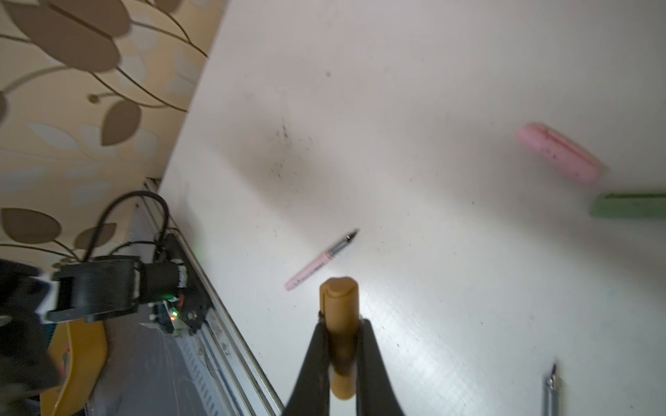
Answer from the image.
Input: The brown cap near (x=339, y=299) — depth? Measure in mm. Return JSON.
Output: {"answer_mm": 80}
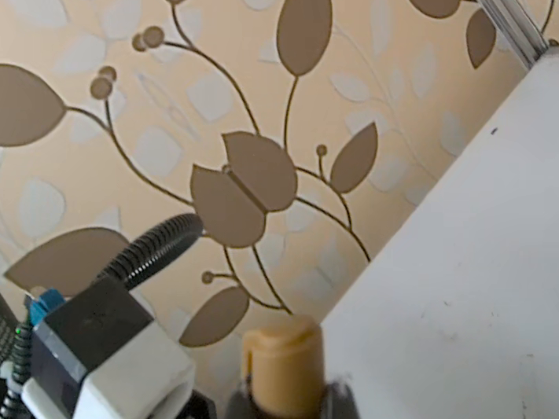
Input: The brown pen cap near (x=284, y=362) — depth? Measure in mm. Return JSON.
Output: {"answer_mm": 90}
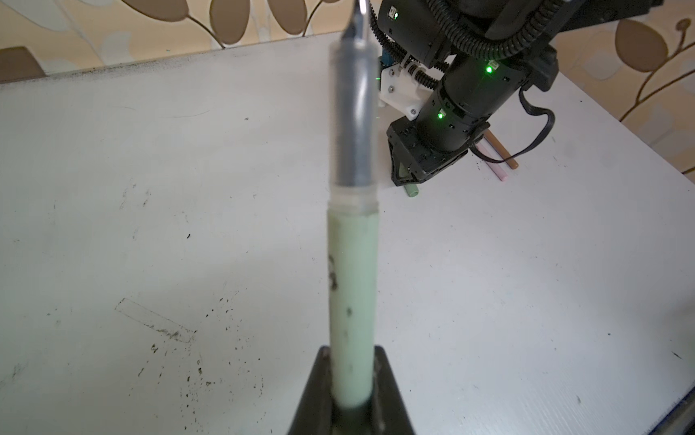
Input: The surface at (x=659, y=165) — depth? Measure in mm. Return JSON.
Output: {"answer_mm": 445}
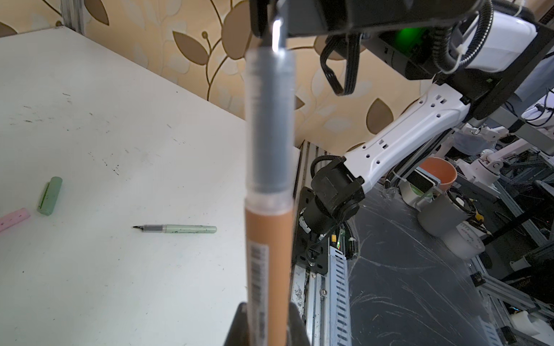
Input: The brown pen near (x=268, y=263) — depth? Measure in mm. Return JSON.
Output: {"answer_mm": 55}
